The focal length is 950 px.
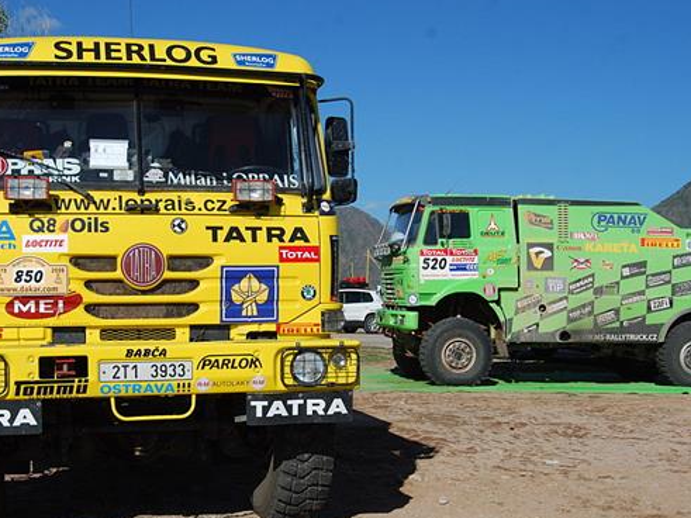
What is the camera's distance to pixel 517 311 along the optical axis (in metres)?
13.9

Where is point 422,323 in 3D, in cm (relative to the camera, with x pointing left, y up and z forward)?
(-114, -94, 1410)

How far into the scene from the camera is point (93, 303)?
204 inches

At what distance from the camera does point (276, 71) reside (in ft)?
18.7

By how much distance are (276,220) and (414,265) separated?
8.21 meters

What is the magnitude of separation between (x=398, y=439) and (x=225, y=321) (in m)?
3.96

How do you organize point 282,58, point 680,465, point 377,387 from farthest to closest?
point 377,387 > point 680,465 > point 282,58

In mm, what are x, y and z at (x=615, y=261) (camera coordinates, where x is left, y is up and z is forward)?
(-3930, -32, 14085)

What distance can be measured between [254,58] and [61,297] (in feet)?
5.97

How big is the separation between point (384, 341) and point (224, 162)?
64.3 feet

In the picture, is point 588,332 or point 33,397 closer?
point 33,397

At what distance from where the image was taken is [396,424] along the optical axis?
985 centimetres

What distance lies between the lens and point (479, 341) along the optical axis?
1353 cm

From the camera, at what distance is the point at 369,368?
54.7ft

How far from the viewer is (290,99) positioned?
582 centimetres

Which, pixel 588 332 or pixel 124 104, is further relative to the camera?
pixel 588 332

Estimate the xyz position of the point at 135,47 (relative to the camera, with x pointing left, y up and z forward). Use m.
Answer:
(1.23, 1.24, 5.58)

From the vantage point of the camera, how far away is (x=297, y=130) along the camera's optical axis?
5827mm

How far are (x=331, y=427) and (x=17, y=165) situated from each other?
2358 millimetres

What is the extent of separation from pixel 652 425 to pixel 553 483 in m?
3.29

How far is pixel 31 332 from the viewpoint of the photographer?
16.8 feet

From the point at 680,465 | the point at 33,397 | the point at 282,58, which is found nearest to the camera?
the point at 33,397

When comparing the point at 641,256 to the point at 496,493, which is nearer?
the point at 496,493
